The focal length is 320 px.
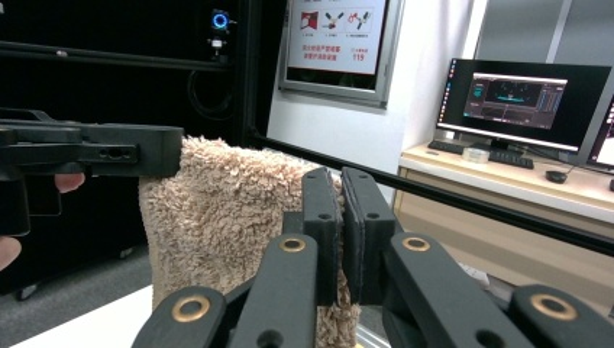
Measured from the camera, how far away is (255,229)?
15.7cm

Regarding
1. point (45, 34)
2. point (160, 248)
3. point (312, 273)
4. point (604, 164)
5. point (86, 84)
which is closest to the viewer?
point (312, 273)

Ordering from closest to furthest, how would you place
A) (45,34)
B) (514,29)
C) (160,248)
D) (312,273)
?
1. (312,273)
2. (160,248)
3. (45,34)
4. (514,29)

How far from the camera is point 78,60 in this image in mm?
1012

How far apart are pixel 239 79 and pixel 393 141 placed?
75.3 cm

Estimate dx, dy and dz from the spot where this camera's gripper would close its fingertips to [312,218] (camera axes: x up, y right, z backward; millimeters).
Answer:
(-4, -7, 35)

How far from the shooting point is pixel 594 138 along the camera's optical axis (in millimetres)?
1279

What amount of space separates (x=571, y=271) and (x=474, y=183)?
1.448 feet

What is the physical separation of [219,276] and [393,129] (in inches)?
51.16

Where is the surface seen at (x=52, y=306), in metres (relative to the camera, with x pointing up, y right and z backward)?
(-0.562, -1.071, -1.320)

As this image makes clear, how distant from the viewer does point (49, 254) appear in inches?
53.09

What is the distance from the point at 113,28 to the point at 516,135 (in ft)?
5.72

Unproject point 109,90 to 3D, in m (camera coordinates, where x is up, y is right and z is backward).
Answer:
(0.318, -0.755, -1.197)

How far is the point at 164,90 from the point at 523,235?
1.57 m

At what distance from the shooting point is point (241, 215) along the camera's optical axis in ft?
0.52

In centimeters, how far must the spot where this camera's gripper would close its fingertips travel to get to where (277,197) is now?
4.5

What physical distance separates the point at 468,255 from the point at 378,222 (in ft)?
4.78

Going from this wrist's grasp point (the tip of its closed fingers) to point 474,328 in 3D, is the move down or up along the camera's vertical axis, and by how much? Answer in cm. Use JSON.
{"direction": "down", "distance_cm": 1.6}

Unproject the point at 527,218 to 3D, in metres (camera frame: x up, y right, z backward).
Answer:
(-0.123, 0.615, -0.867)

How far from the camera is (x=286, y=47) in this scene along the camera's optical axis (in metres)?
1.63

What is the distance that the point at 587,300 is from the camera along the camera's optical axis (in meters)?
1.10

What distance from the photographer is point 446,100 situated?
1611 mm

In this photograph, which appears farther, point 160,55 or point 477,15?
point 477,15

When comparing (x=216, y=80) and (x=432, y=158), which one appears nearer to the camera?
(x=432, y=158)

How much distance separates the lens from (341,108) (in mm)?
1507

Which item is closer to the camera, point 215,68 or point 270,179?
point 270,179

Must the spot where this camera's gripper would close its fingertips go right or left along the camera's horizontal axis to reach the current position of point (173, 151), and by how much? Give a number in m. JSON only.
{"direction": "left", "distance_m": 0.077}
